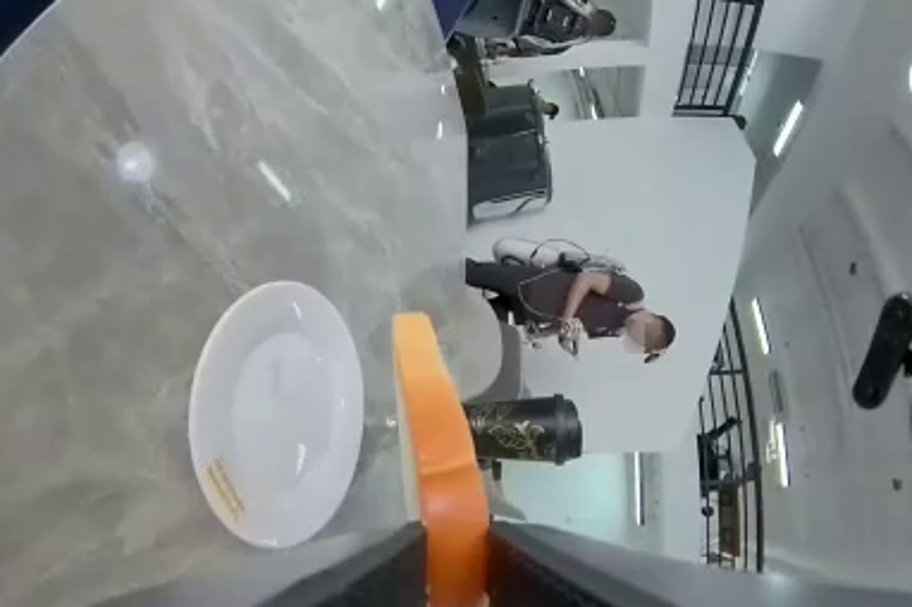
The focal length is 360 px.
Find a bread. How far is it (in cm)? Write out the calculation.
Pixel: (445, 452)
Endpoints: (415, 477), (478, 469)
Apparent span = √((478 − 415)² + (477 − 469)²) = 64 px
True span ≈ 1.9 cm
Distance from the camera = focal length × true span ÷ apparent span = 360 × 1.9 ÷ 64 = 10.7 cm
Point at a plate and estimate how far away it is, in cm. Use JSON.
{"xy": [275, 409], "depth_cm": 19.0}
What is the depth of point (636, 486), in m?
4.301
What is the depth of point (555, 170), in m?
3.565
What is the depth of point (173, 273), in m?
0.133
